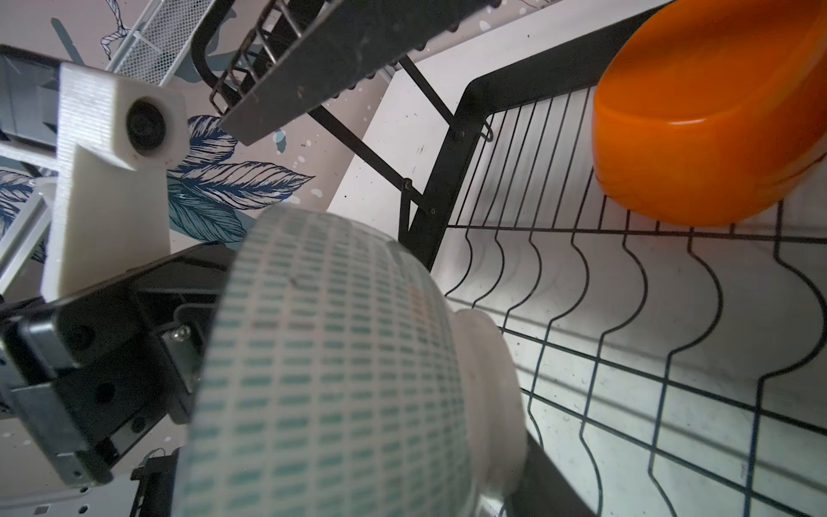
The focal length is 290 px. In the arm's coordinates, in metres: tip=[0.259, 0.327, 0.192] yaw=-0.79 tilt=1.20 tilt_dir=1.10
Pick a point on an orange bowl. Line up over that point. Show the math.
Orange bowl: pixel (710, 128)
Where the gripper would land: (558, 446)
Error right in the picture ≈ 0.130 m
Error up in the picture ≈ 0.113 m
Picture right, in the arm's axes = (cos(yaw), sin(yaw)) = (cos(-0.79), sin(-0.79)) = (0.704, -0.710)
Picture up, in the arm's axes = (-sin(yaw), cos(yaw)) = (0.710, 0.704)
Move = error right * picture right + error up * picture up = 0.130 * (0.704, -0.710) + 0.113 * (0.710, 0.704) = (0.172, -0.013) m
New position = tip + move = (0.259, 0.327) + (0.172, -0.013) = (0.431, 0.314) m
Distance to move = sqrt(0.172^2 + (-0.013)^2) = 0.172 m
Already lined up (within 0.02 m)? 0.172 >= 0.02, so no
